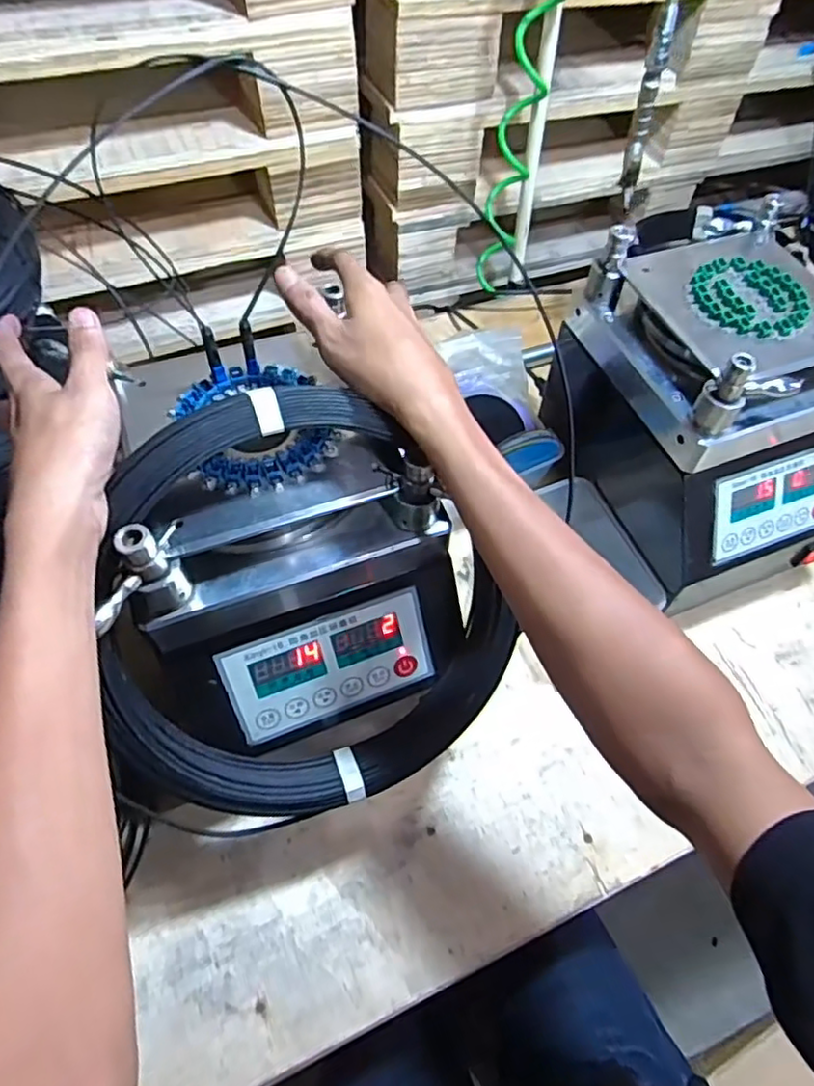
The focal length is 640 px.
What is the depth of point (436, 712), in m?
0.410
